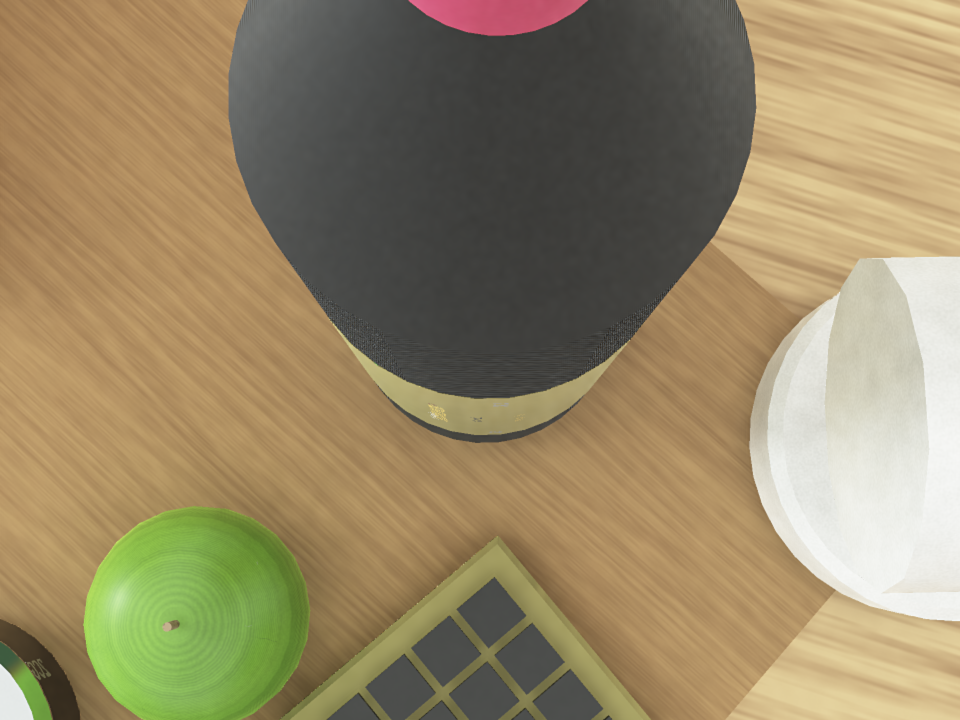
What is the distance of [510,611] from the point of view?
41.7cm

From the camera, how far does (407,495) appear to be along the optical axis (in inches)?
17.26

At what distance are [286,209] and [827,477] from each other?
0.824 feet

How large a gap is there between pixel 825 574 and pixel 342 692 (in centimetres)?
15.9

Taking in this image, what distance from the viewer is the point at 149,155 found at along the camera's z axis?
17.84 inches

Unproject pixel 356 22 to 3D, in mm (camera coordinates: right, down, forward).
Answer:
(-16, -44, 169)

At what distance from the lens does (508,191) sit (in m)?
0.18

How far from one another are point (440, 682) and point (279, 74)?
0.869 feet

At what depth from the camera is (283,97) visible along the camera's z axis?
0.19m

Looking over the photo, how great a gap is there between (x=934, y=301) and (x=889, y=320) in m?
0.02

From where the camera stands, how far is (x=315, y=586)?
0.43m

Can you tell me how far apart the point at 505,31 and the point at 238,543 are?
263 millimetres

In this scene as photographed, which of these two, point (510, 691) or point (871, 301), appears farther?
point (510, 691)

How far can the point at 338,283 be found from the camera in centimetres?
20.7

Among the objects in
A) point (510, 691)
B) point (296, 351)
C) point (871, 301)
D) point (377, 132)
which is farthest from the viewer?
point (296, 351)

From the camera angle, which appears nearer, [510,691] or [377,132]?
[377,132]

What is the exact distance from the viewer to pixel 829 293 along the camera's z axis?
448 millimetres

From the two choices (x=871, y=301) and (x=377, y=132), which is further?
(x=871, y=301)

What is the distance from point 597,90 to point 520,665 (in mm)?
279

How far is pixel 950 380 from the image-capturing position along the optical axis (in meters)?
0.29

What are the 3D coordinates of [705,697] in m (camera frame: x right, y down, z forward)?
(0.075, 0.112, 0.430)

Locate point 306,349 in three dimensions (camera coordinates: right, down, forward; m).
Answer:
(-0.060, -0.004, 0.445)

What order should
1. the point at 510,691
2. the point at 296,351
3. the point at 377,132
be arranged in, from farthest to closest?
the point at 296,351 → the point at 510,691 → the point at 377,132
